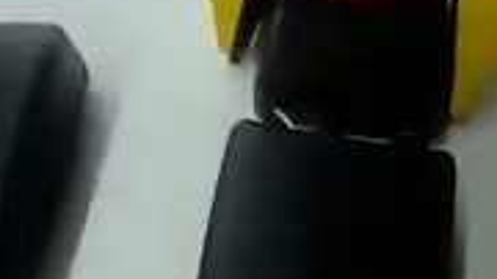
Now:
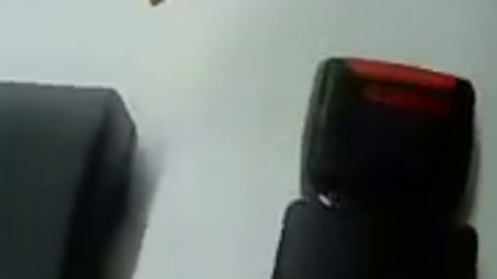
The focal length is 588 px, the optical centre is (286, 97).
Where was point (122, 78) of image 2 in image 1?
[73, 16]
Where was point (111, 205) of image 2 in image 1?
[58, 152]
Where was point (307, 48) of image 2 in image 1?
out of view
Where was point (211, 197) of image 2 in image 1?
[169, 142]
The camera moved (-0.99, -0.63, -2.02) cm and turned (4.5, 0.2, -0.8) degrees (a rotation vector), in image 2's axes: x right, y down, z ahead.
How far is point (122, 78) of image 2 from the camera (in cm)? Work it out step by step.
In image 1: (73, 16)
Lens distortion: too large to triangulate
Depth ≈ 20.7 cm
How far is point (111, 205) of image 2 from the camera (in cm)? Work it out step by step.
In image 1: (58, 152)
Lens distortion: too large to triangulate
Depth ≈ 16.3 cm
